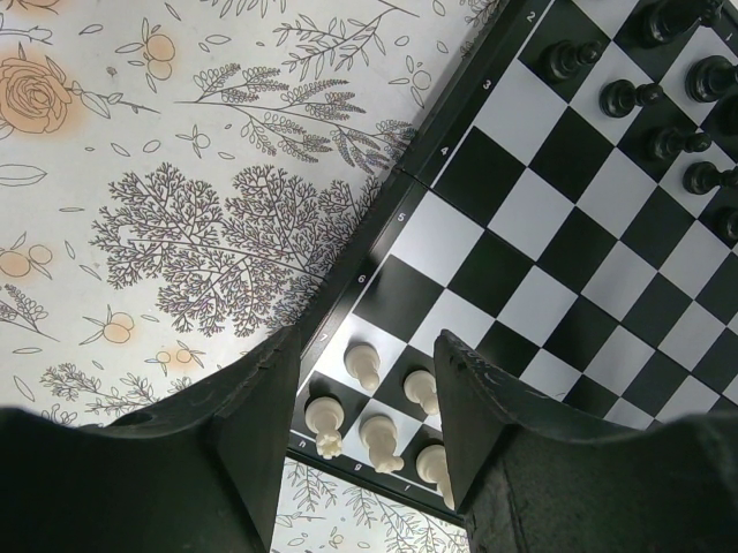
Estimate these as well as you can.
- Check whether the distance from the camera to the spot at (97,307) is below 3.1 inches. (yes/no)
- No.
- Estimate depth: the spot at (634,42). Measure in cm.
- ~19.3 centimeters.
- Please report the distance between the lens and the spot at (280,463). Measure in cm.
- ~12.0 centimeters.
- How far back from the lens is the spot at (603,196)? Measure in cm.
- ~21.0 centimeters.
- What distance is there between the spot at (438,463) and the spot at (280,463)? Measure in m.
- ~0.124 meters.
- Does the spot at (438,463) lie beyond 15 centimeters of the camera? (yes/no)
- Yes.
